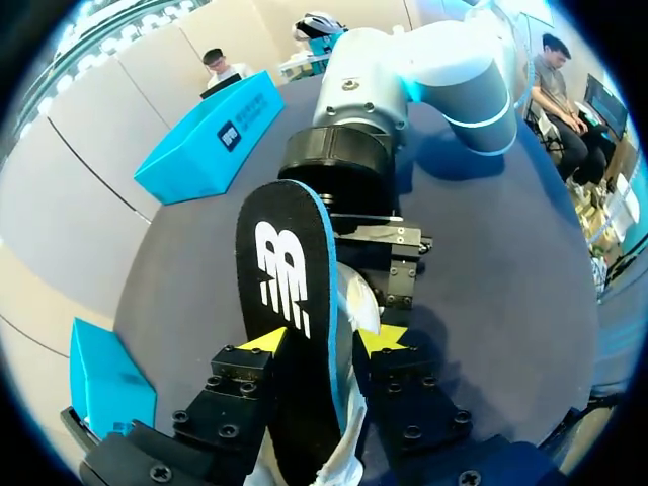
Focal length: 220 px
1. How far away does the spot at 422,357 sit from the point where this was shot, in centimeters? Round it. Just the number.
7
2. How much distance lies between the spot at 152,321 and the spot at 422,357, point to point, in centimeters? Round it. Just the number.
44
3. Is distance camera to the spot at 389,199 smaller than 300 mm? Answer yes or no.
yes
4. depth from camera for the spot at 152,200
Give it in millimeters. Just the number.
1272
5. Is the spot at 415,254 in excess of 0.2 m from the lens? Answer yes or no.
no
